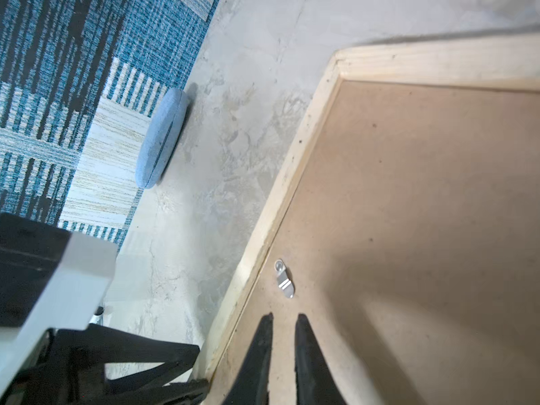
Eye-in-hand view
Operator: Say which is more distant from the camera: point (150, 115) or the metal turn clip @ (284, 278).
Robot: It would be point (150, 115).
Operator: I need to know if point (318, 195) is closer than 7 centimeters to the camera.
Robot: no
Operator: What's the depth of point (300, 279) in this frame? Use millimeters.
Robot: Around 129 millimeters.
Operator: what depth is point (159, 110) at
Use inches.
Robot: Close to 13.9 inches.
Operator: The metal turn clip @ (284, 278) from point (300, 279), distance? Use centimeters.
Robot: Around 1.3 centimeters, point to point.
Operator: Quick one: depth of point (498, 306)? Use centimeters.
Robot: Point (498, 306) sits about 6.9 centimeters away.
